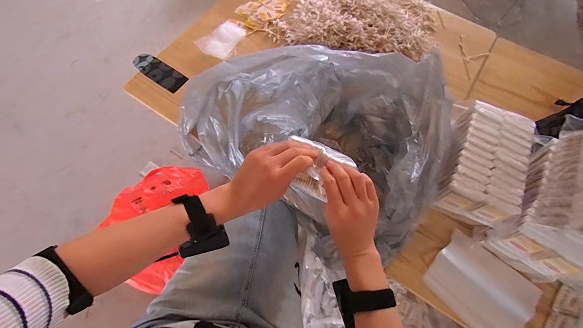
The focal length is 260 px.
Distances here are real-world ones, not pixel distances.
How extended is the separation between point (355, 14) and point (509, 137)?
453 mm

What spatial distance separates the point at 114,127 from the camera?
1185 mm

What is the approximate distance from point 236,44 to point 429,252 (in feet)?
2.275

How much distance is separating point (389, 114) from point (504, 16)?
1.284m

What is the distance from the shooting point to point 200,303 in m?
0.492

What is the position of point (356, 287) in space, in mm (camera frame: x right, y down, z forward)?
(87, 164, 341)

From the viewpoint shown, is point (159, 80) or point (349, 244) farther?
point (159, 80)

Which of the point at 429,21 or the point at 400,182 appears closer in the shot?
the point at 400,182

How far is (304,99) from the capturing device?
0.476m

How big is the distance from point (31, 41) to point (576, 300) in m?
2.276

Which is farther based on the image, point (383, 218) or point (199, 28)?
point (199, 28)

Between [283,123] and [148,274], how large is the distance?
0.714 metres

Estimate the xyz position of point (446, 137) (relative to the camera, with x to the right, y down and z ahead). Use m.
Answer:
(0.284, -0.048, 0.468)

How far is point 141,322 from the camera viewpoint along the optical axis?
0.471m

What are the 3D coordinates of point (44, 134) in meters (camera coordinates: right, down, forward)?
(-1.149, -0.135, 1.186)

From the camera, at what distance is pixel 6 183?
108.4 centimetres

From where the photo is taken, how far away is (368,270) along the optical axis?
349mm

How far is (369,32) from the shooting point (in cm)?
62.9

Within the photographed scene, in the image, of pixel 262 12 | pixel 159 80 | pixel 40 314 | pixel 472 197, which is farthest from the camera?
pixel 262 12

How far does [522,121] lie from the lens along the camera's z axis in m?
0.471

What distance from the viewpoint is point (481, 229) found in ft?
1.647

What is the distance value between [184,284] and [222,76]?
0.443 meters

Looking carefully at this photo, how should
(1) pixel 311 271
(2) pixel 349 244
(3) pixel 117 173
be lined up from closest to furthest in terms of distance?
(2) pixel 349 244 → (1) pixel 311 271 → (3) pixel 117 173
